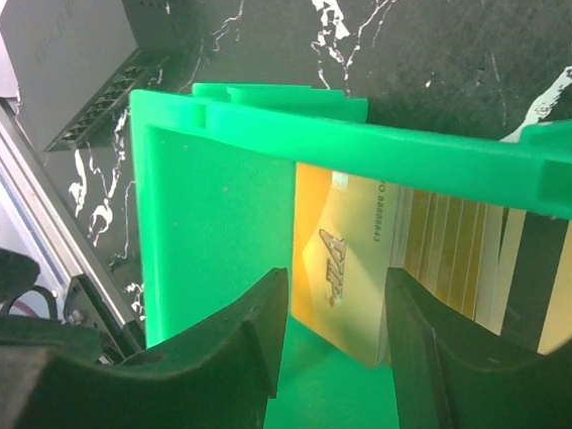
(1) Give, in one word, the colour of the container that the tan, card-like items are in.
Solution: Green
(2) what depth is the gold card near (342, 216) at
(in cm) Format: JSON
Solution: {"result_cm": 17}
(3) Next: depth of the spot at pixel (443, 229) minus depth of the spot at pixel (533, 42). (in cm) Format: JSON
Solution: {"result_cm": 2}
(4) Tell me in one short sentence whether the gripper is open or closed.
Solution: The gripper is open, with a gap between its fingers.
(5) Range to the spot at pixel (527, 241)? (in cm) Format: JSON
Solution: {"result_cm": 13}
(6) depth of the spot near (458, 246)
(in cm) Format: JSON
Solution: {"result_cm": 15}
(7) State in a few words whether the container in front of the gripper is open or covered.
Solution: Open, with no lid
